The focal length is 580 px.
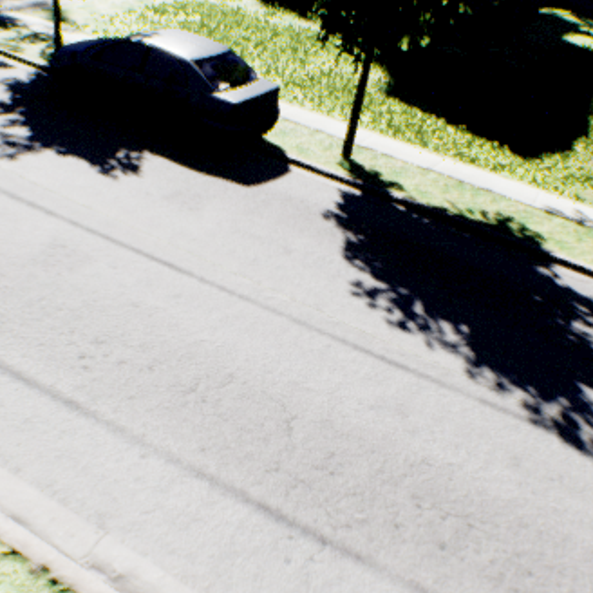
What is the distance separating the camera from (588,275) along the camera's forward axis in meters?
10.1

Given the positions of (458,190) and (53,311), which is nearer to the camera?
(53,311)

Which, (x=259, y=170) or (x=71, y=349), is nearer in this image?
(x=71, y=349)

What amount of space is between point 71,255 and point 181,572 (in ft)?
15.6

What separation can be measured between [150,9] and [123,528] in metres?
19.8

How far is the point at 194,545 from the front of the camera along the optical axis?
14.6 feet

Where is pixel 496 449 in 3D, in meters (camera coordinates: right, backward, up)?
(2.11, -6.02, -1.63)

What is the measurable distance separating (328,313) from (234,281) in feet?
4.43

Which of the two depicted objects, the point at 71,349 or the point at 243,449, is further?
the point at 71,349

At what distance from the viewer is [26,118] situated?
37.1ft

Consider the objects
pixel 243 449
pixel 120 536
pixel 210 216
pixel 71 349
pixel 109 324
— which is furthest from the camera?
pixel 210 216

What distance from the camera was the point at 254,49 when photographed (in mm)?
18959

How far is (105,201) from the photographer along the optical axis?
9.07 m

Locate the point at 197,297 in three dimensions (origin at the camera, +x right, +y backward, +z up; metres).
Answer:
(-1.26, -7.36, -0.03)

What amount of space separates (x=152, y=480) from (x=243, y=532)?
0.93 m

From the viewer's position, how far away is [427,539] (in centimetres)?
490

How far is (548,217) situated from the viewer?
11759 millimetres

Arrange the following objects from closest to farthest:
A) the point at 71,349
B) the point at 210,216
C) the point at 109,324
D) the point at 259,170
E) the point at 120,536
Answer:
the point at 120,536 < the point at 71,349 < the point at 109,324 < the point at 210,216 < the point at 259,170

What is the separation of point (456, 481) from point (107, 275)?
191 inches

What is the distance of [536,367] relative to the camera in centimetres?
743

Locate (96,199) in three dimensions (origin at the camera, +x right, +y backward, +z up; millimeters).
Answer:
(-3088, -9060, 1462)

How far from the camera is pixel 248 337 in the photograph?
22.5ft

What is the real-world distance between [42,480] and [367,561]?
9.20 ft
